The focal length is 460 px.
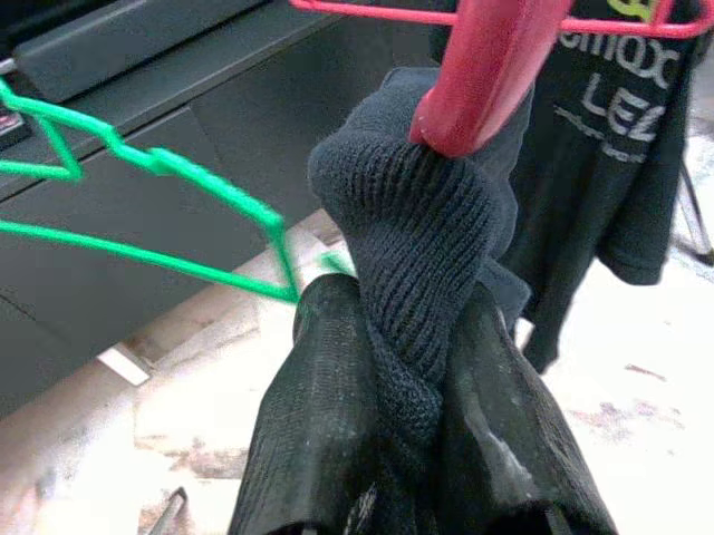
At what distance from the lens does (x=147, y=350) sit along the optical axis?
106.3 cm

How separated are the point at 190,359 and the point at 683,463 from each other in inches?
37.40

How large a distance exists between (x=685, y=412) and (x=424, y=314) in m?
0.89

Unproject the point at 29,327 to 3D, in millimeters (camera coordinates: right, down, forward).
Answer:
(-521, 104, 706)

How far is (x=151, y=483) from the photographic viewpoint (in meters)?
0.86

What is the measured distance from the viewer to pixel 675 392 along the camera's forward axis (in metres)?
0.76

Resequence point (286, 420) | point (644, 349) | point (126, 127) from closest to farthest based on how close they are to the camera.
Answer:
point (286, 420) < point (126, 127) < point (644, 349)

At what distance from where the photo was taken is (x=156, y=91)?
0.66 meters

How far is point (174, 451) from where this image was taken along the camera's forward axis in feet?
2.91

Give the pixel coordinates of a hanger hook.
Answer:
(479, 71)

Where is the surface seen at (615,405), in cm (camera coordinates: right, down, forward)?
(43.7, 24.8, 77.0)

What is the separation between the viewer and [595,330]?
86.1 cm

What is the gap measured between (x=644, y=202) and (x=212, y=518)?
820 mm

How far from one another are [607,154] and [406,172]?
0.42 m

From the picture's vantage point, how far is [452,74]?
0.211ft

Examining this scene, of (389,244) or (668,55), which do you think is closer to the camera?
(389,244)

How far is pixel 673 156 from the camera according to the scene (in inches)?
15.07

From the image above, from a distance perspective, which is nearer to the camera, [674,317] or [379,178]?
[379,178]
